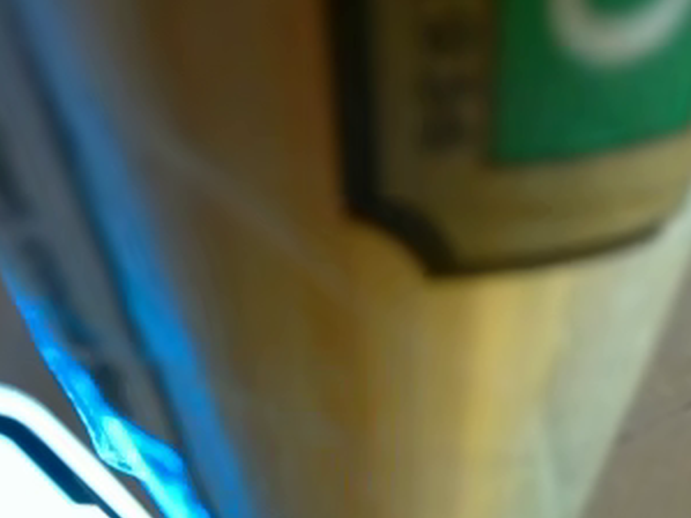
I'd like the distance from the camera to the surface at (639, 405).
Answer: 9.6 inches
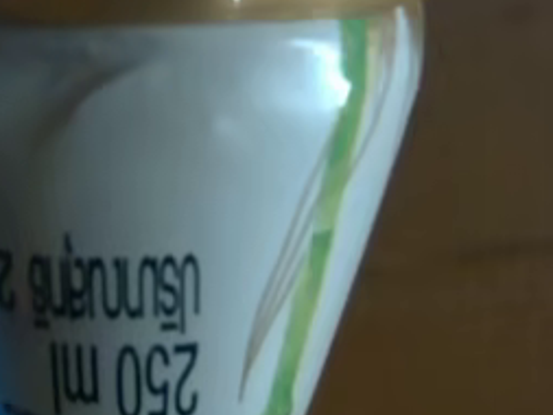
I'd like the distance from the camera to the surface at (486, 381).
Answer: 9.9 inches
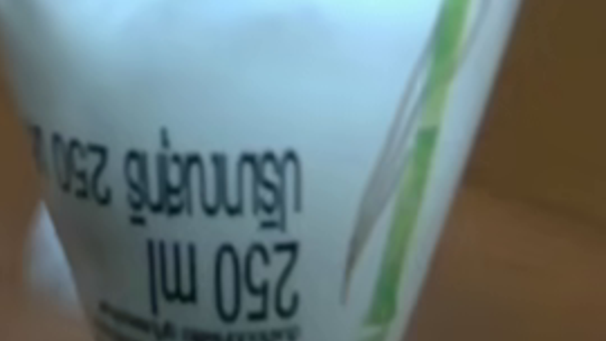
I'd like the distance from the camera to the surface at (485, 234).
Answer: 17.9 inches
